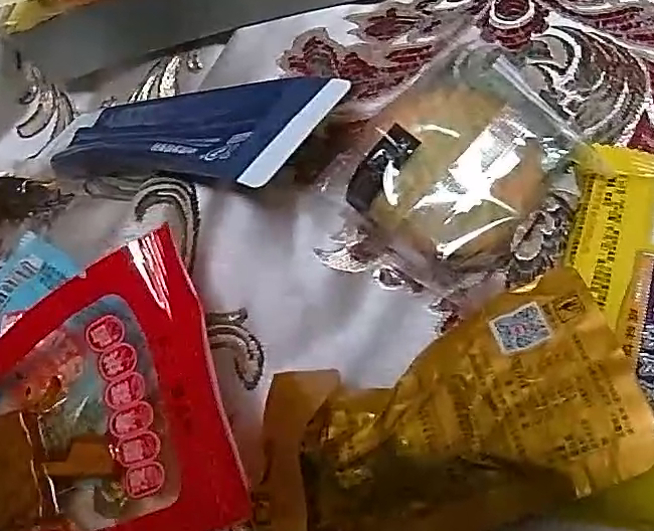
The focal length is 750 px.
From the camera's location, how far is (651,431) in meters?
0.153

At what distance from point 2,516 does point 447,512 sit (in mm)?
130

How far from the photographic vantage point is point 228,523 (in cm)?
17.7

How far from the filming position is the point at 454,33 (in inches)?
9.30

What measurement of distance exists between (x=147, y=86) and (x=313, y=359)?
0.529ft

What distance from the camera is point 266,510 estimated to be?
0.591 ft

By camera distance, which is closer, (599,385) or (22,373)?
(599,385)

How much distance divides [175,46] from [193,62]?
0.015 meters

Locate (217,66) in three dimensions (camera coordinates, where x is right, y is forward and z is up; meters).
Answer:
(-0.042, 0.279, 0.077)

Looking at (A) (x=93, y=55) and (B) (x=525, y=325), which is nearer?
(B) (x=525, y=325)

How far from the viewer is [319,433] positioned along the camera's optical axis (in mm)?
186

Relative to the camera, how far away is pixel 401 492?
6.71 inches

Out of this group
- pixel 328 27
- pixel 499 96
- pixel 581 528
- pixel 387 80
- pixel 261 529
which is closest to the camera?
pixel 581 528

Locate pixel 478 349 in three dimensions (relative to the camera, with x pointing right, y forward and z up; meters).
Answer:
(0.038, 0.184, -0.020)

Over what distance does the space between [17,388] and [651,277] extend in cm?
17.9

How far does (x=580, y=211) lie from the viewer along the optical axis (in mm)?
198

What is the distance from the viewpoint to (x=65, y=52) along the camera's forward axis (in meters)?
0.306

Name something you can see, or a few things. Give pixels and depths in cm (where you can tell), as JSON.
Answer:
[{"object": "dark-blue stick packet", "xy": [202, 145], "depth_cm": 22.1}, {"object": "red packet", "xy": [102, 391], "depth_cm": 19.6}, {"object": "gold packet", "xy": [464, 431], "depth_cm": 17.0}, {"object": "clear-wrapped biscuit", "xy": [464, 180]}]
